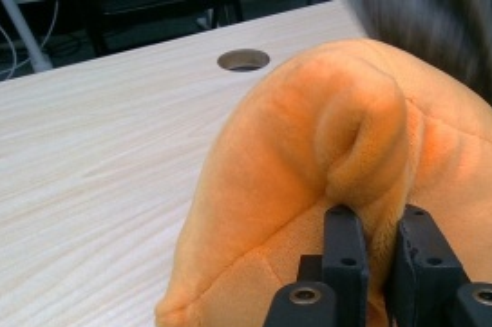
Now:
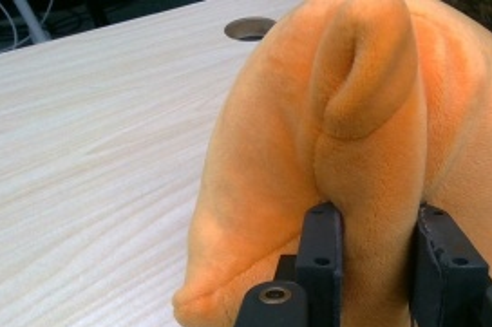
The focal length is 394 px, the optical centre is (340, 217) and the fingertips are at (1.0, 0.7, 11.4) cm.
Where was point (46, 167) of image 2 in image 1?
[44, 188]
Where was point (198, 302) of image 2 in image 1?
[173, 315]
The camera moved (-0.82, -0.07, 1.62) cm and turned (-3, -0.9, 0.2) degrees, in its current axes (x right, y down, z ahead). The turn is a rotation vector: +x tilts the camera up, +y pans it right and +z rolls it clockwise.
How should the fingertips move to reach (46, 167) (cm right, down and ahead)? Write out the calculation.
Same point in image 1: (44, 188)
Lens distortion: small
With the camera's turn undone = (44, 188) rotated by (3, 0.9, -0.2) degrees = (52, 169)
Disparity in x = 52 - 46 = 6 px, too small to triangulate
Depth by eye ≈ 22.9 cm
Right of the camera ≈ -17.3 cm
Down from the camera ≈ -2.9 cm
From the fingertips = (right, down, depth) - fingertips = (-17.3, -2.9, 22.9) - (1.0, 0.7, 11.4) = (-18.3, -3.6, 11.5) cm
Between the fingers? no
